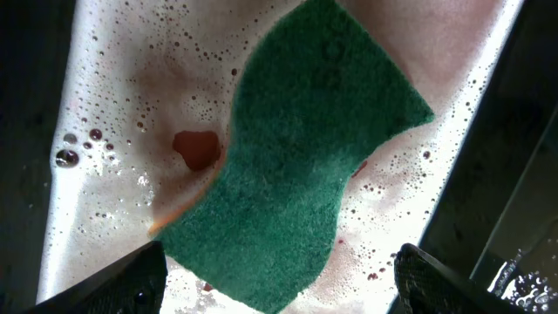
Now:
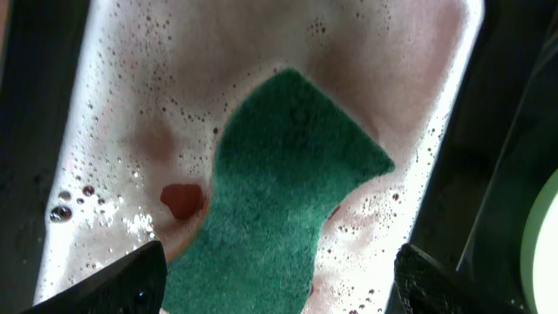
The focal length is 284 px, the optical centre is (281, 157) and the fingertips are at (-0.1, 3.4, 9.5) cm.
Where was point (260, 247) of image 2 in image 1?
[282, 199]
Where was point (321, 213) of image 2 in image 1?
[348, 166]
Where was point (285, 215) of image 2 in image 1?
[310, 166]
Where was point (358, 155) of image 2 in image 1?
[394, 101]
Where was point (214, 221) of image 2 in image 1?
[232, 171]
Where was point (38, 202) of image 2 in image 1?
[42, 144]
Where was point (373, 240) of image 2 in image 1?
[399, 201]
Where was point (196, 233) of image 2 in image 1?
[212, 183]
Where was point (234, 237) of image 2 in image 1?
[253, 188]
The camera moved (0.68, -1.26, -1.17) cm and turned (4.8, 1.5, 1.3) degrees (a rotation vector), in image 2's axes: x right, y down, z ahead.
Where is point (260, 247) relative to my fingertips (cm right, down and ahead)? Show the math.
Match in image 1: (282, 199)
Lens distortion: small
With the camera's turn undone = (282, 199) rotated by (-4.8, -1.5, -1.3) degrees = (276, 224)
Parallax in y = 224 - 247 = -23 px
Pixels from centre = 224 - 157 = 67 px
Depth = (focal length × move down - pixels from centre × move ahead) / parallax = (284 × (-1.26) - 67 × (-1.17)) / (-23) = (-357.84 - (-78.39)) / (-23) = -279.45 / (-23) = 12.2 cm
Right of the camera = (x - centre x) × depth / focal length = (260 - 281) × 12.2 / 284 = -0.9 cm
Down from the camera = (y - centre y) × depth / focal length = (247 - 157) × 12.2 / 284 = 3.9 cm
Offset = (right, down, depth) - fingertips = (-0.9, 3.9, 12.2) - (-0.1, 3.4, 9.5) = (-0.8, 0.5, 2.7) cm
If I closed now, would that point be between the fingertips? no
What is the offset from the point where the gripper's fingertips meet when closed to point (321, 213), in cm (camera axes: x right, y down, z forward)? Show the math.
Match in image 1: (348, 166)
Lens distortion: small
With the camera's turn undone = (348, 166) rotated by (-4.8, -1.5, -1.3) degrees = (341, 188)
Parallax in y = 188 - 213 = -25 px
Pixels from centre = 188 - 157 = 31 px
Depth = (focal length × move down - pixels from centre × move ahead) / parallax = (284 × (-1.26) - 31 × (-1.17)) / (-25) = (-357.84 - (-36.27)) / (-25) = -321.57 / (-25) = 12.9 cm
Right of the camera = (x - centre x) × depth / focal length = (321 - 281) × 12.9 / 284 = 1.8 cm
Down from the camera = (y - centre y) × depth / focal length = (213 - 157) × 12.9 / 284 = 2.5 cm
Offset = (right, down, depth) - fingertips = (1.8, 2.5, 12.9) - (-0.1, 3.4, 9.5) = (1.9, -0.9, 3.4) cm
If I closed now, would that point be between the fingertips? no
